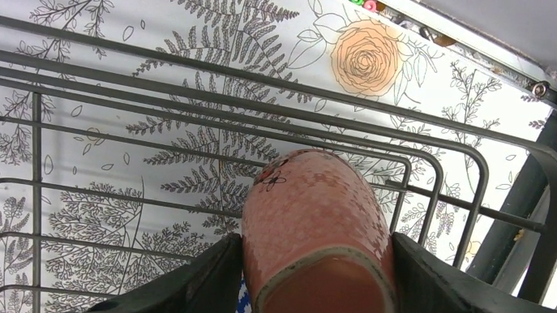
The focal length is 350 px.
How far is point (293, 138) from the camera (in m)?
0.205
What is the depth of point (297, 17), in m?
0.191
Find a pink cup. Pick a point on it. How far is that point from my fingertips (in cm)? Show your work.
Where the fingertips would meet: pixel (316, 242), depth ≈ 14.9 cm
Pink cup: pixel (319, 267), depth ≈ 10.4 cm
Forward = object depth − fingertip depth = 10.4 − 14.9 = -4.5 cm
Right of the fingertips ≈ 0.1 cm
Down from the fingertips ≈ 0.2 cm
Straight-line distance = √(forward² + right² + down²) = √((-4.5)² + 0.1² + 0.2²) = 4.5 cm
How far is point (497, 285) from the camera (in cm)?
26.1
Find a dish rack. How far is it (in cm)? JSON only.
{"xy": [39, 84], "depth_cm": 18.7}
